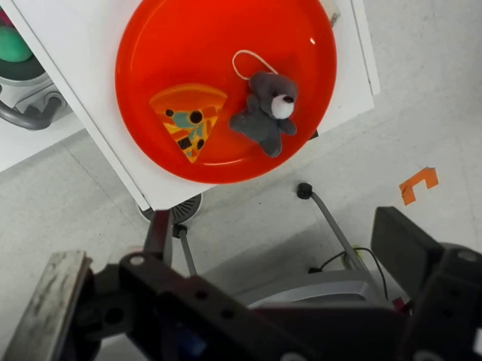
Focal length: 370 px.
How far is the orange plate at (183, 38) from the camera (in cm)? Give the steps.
Real span ≈ 18.1 cm
Opposite edges: (116, 91), (332, 91)
Span in pixels = 332 − 116 = 216 px
Distance from the camera = focal length × real span ÷ span in pixels = 370 × 18.1 ÷ 216 = 31.0 cm
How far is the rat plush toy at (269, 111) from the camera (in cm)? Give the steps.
Real span ≈ 5.8 cm
Opposite edges: (255, 141), (287, 77)
Span in pixels = √((287 − 255)² + (141 − 77)²) = 72 px
Distance from the camera = focal length × real span ÷ span in pixels = 370 × 5.8 ÷ 72 = 29.8 cm
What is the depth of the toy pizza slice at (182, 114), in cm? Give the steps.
Real span ≈ 5.8 cm
Opposite edges: (151, 98), (212, 129)
Span in pixels = √((212 − 151)² + (129 − 98)²) = 68 px
Distance from the camera = focal length × real span ÷ span in pixels = 370 × 5.8 ÷ 68 = 31.6 cm
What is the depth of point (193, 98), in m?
0.30
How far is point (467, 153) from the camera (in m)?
1.38
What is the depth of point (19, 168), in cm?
122.6
